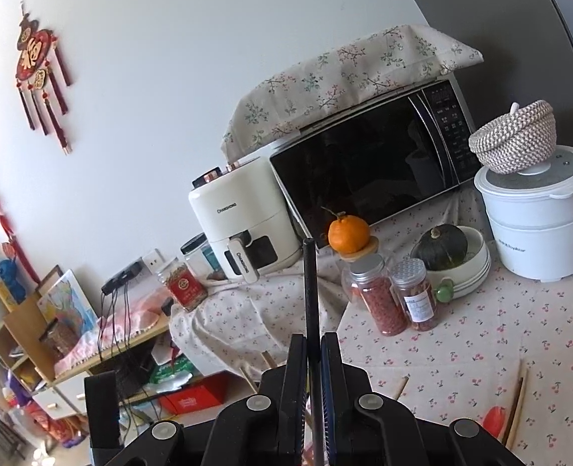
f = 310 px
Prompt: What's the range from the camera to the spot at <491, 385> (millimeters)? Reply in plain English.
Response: The distance from the camera to the spot at <491, 385> is 308 millimeters.

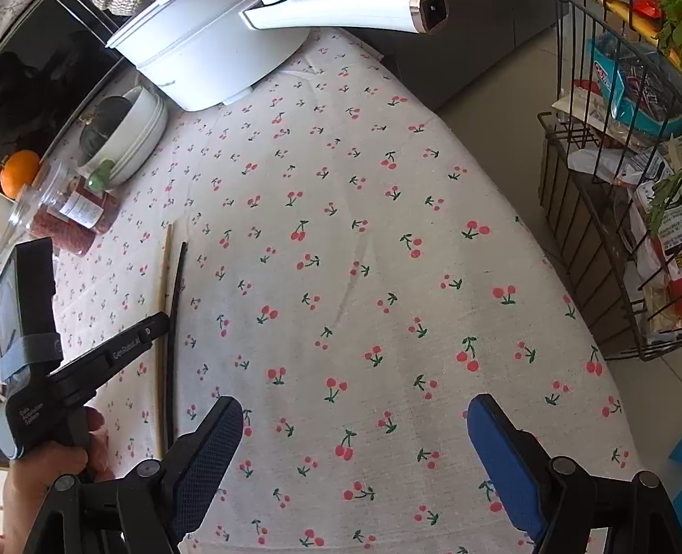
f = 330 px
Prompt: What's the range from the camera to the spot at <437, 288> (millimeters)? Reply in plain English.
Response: The distance from the camera to the spot at <437, 288> is 189 millimeters.

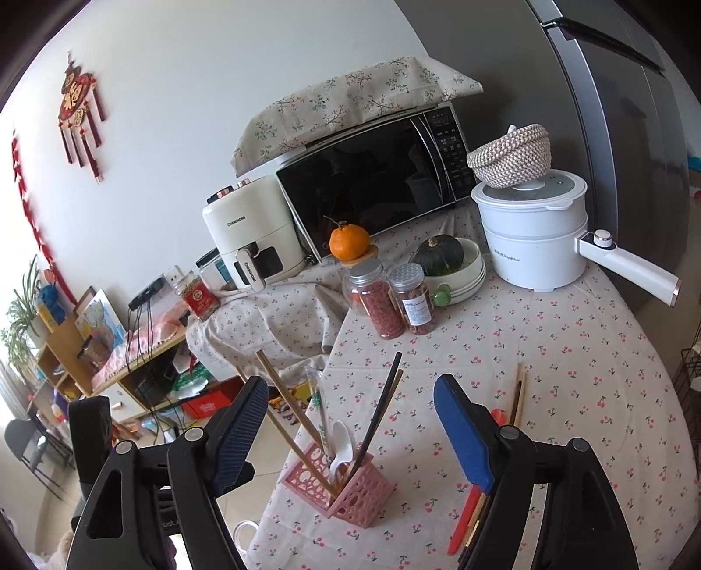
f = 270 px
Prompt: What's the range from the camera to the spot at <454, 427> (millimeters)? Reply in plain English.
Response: The distance from the camera to the spot at <454, 427> is 91 millimeters.

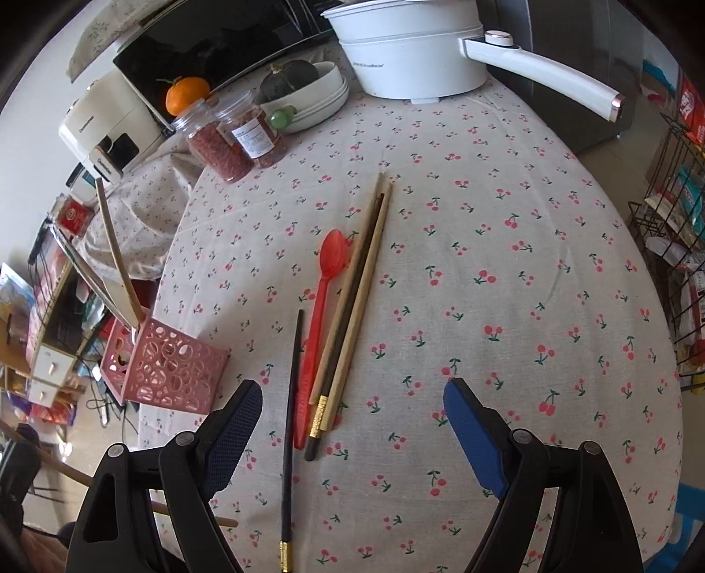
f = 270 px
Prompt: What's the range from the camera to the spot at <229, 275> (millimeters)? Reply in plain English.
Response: The distance from the camera to the spot at <229, 275> is 288 millimeters.

